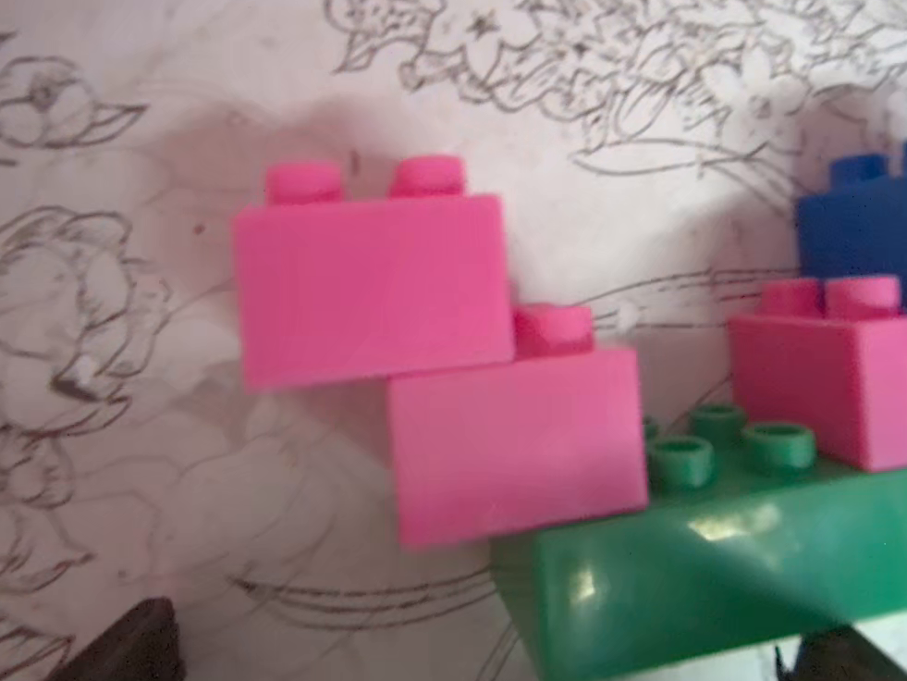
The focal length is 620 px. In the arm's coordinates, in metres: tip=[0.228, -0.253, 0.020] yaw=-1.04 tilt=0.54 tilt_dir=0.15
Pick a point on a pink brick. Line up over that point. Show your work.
Pink brick: pixel (888, 377)
Going straight down, the gripper lands at: (477, 611)
Gap right in the image ≈ 0.052 m
Gap up in the image ≈ 0.039 m
Image right, in the arm's axes = (cos(yaw), sin(yaw)) = (cos(-1.04), sin(-1.04)) = (0.506, -0.862)
Image up, in the arm's axes = (-sin(yaw), cos(yaw)) = (0.862, 0.506)
Move = gap right × image right + gap up × image up = 0.052 × (0.506, -0.862) + 0.039 × (0.862, 0.506) = (0.060, -0.025) m
New position = tip + move = (0.228, -0.253) + (0.060, -0.025) = (0.288, -0.278) m
Distance to move = √(0.060² + (-0.025)²) = 0.065 m
Lined up to begin with (within 0.02 m)? 0.065 ≥ 0.02, so no
